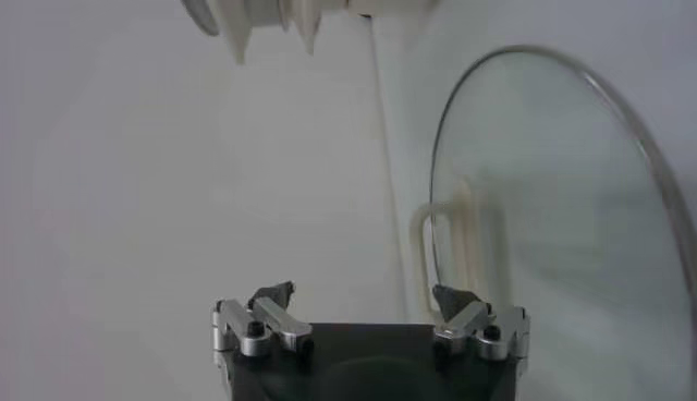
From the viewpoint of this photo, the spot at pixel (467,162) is three hundred fourteen millimetres away.
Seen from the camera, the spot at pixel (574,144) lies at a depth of one hundred ninety millimetres.
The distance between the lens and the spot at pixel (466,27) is two hundred eighty-five millimetres.
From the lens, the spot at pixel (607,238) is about one hundred seventy-seven millimetres away.
